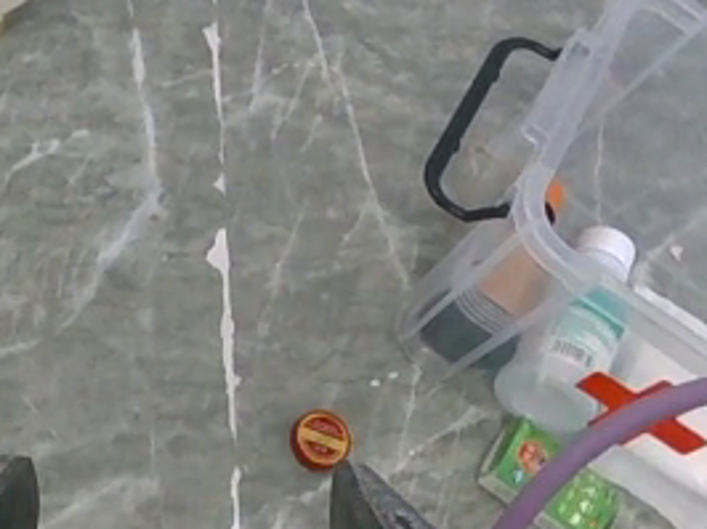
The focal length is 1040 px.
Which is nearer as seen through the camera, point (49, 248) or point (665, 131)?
point (49, 248)

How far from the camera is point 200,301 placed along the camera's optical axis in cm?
45.9

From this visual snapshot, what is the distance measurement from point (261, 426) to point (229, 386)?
2.2cm

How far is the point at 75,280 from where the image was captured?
0.440 meters

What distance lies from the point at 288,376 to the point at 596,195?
219 mm

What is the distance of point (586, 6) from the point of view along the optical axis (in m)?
0.650

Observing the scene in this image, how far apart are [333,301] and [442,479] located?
0.095 m

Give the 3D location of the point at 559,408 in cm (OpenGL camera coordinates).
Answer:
(9.0, -6.4, -47.1)

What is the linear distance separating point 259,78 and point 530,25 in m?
0.180

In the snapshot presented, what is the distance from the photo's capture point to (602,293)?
0.392 meters

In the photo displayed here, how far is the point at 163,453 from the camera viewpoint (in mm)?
421

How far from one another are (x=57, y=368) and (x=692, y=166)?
0.390 m

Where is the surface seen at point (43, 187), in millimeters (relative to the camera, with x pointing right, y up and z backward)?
(-137, 34, -452)

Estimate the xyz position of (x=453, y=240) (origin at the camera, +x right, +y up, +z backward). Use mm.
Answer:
(48, 11, -533)

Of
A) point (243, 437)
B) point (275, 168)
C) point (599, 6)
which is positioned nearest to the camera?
point (243, 437)

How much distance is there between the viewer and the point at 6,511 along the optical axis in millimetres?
127

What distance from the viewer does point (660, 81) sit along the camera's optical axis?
1.664 feet

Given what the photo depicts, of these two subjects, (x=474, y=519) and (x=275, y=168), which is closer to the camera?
(x=474, y=519)

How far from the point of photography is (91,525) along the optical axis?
15.60 inches

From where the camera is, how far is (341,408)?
1.527ft

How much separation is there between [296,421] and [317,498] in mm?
35

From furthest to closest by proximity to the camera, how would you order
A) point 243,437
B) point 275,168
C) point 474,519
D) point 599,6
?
point 599,6 > point 275,168 > point 474,519 > point 243,437

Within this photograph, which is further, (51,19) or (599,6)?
(599,6)
